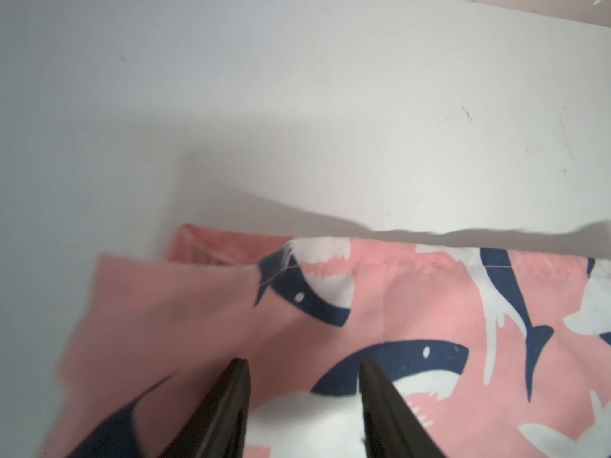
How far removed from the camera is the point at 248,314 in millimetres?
100

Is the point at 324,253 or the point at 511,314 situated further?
the point at 511,314

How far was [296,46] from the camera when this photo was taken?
0.429 feet

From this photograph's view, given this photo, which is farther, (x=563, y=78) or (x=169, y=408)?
(x=563, y=78)

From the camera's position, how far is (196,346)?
0.10 m

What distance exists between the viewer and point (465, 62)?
0.16m

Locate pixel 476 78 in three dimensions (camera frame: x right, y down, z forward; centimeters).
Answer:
(11.1, -9.2, 16.4)

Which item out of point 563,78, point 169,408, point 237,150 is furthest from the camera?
point 563,78

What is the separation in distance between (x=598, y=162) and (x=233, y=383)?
0.917 ft

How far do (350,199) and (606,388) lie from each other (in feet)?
0.57

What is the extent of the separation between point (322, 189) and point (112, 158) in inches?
3.47

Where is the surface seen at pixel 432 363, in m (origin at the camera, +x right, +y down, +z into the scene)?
(0.056, 0.055, 0.114)

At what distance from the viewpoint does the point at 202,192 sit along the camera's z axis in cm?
10.9

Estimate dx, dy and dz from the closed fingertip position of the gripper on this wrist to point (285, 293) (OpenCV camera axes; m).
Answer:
(-0.009, -0.025, 0.007)

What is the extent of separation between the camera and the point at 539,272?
5.48 inches

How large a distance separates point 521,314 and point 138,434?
0.18 meters

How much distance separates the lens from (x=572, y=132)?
0.18 meters

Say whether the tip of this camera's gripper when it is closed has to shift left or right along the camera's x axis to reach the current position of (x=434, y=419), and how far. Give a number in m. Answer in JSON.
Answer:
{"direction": "right", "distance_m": 0.056}

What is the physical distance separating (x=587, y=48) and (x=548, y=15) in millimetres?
44

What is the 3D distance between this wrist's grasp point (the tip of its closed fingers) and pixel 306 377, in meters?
0.007

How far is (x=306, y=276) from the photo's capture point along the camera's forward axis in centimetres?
10.5

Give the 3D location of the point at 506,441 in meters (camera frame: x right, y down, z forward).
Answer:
(0.098, 0.097, 0.125)

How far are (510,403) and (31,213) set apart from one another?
0.718 feet

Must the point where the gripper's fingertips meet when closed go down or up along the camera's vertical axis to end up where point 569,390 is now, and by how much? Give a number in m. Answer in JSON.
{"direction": "down", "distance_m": 0.031}

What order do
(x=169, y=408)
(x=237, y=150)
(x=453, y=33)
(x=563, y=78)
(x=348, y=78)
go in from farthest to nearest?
1. (x=563, y=78)
2. (x=453, y=33)
3. (x=348, y=78)
4. (x=237, y=150)
5. (x=169, y=408)

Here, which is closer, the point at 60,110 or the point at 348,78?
the point at 60,110

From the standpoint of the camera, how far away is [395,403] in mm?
71
